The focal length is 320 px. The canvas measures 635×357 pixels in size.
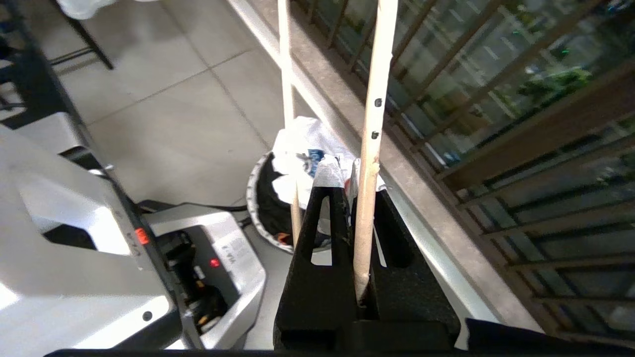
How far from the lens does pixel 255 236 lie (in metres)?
1.254

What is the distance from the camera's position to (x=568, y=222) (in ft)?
2.550

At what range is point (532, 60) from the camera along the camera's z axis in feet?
2.172

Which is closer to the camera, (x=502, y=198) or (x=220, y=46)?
(x=502, y=198)

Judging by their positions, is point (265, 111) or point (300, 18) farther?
point (265, 111)

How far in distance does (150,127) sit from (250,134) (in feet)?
1.328

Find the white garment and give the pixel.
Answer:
[302, 148]

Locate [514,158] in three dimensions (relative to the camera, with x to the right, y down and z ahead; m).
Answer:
(0.498, -0.053, 0.817)

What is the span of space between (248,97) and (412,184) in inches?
31.03

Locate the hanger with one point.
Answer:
(372, 124)

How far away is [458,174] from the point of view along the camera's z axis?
1015mm

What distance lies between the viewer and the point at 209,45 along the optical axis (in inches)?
56.91

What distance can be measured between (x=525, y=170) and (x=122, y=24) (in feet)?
5.451

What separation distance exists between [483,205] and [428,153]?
0.239 m

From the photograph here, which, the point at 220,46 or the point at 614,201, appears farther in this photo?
the point at 220,46

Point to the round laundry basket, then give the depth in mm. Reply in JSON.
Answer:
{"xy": [255, 199], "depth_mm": 1012}

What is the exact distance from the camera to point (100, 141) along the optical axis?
126.1 cm

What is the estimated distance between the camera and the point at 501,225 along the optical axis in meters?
0.995

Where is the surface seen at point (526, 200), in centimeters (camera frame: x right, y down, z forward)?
(56.2, 5.7, 86.8)

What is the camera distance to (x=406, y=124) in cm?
111.2
